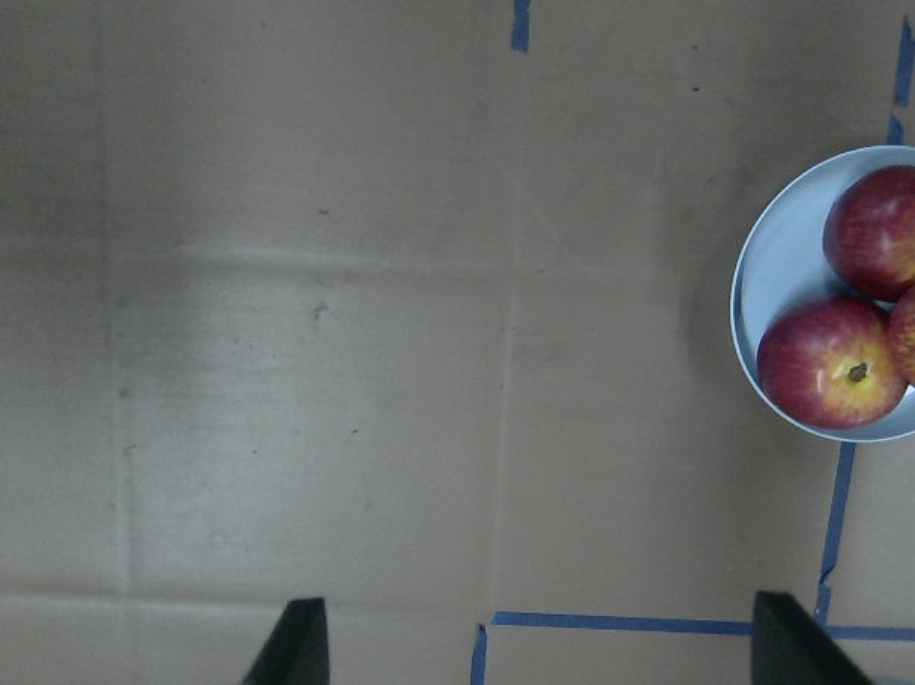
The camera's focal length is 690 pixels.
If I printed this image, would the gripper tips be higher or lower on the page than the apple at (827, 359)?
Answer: Lower.
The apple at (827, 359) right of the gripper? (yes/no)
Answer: Yes.
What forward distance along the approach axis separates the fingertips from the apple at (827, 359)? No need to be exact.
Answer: Approximately 9 inches.
